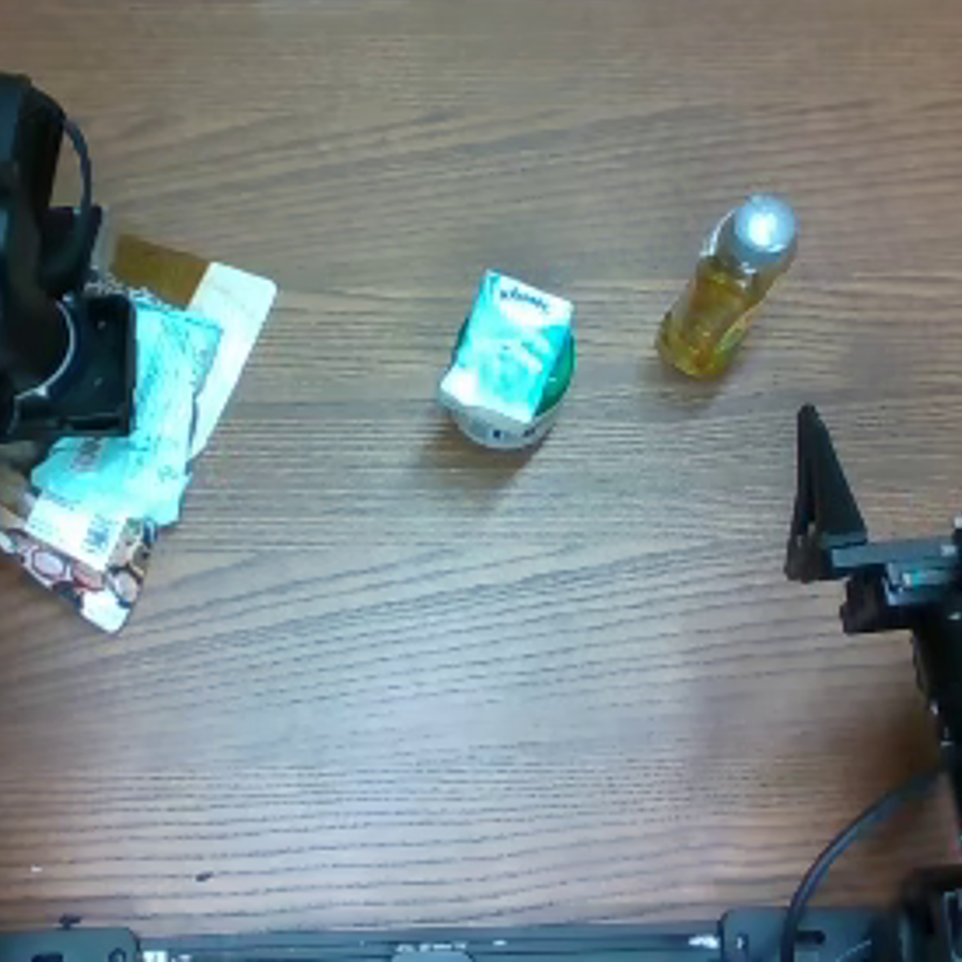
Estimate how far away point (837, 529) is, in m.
0.696
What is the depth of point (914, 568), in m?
0.686
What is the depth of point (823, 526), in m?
0.698
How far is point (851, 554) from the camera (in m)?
0.690
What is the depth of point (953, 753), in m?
0.679
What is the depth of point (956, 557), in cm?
68.6
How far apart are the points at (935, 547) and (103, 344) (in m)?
0.402
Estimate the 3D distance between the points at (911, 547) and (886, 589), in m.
0.022
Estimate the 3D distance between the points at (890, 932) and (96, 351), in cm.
46.0
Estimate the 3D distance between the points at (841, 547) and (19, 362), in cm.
38.0
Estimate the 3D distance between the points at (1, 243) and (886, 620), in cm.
42.4
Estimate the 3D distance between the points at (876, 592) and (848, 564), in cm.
1.9
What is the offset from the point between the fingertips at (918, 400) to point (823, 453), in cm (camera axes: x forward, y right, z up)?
-2.4, -5.2, -2.3
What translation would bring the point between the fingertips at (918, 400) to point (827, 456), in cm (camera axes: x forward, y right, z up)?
-2.6, -5.0, -2.4
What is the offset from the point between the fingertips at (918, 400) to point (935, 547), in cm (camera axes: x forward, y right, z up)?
-6.2, -1.4, -6.1
